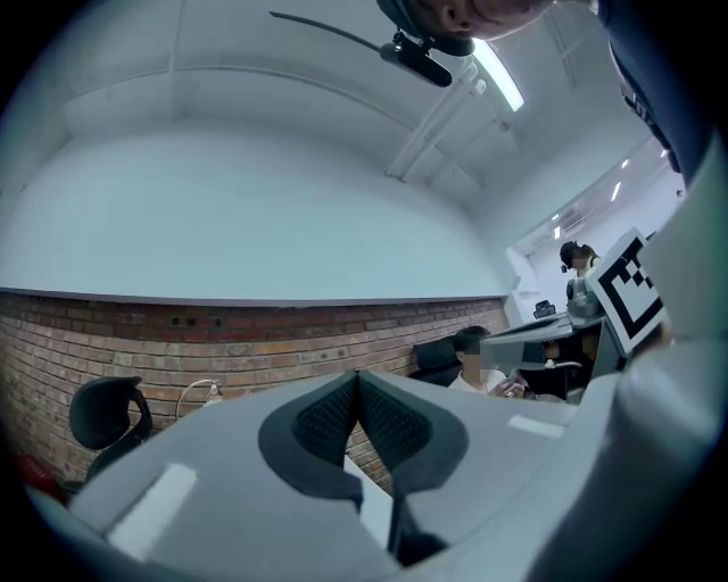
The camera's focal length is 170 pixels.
[INFO] the spot at pixel (x=223, y=387) observed depth: 0.514 meters
[INFO] the spot at pixel (x=251, y=288) distance from lens: 0.599 meters
[INFO] deeper object, the spot at pixel (x=477, y=312) vs the spot at pixel (x=249, y=327): the spot at pixel (x=477, y=312)
[INFO] 3D distance between the spot at pixel (x=312, y=288) and the spot at pixel (x=477, y=312): 1.702 meters
